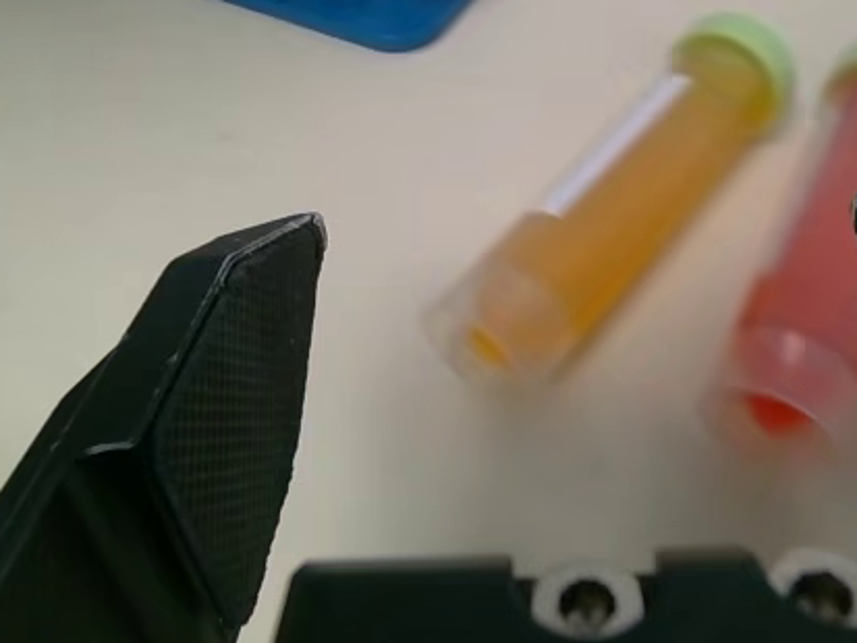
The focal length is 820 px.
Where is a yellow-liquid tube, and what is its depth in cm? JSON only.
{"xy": [523, 312], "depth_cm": 17.2}
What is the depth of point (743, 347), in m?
0.171
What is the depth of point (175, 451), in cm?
6.3
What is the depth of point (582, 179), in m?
0.194
